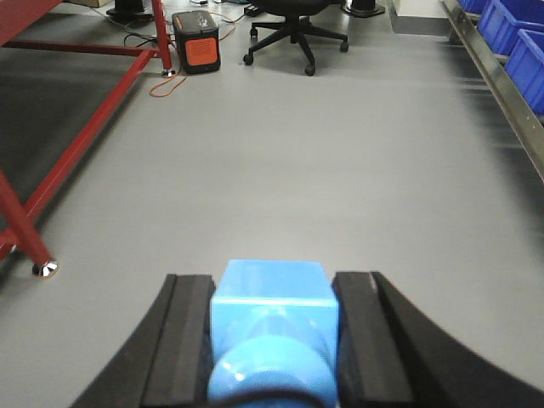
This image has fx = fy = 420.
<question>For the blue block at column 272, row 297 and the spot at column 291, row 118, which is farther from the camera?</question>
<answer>Probably the spot at column 291, row 118.</answer>
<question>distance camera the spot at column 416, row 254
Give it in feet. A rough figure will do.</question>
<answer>That's 5 ft.</answer>
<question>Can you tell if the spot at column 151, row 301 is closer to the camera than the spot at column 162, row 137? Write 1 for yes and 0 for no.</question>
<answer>1</answer>
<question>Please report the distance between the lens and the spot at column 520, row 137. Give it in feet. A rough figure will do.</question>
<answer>Depth: 5 ft.</answer>
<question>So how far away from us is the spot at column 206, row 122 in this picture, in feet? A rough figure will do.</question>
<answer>About 7 ft.</answer>
